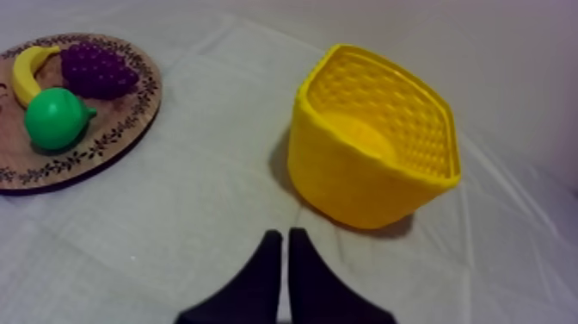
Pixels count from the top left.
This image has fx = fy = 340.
Estimate the yellow basket at pixel (374, 162)'s real width, not how big it looks in the image. Give it in centimetres. Just the number.
15.5
How far does the yellow basket at pixel (374, 162) lie from the point of view of this shot, in centimetres? Just the number.
26.6
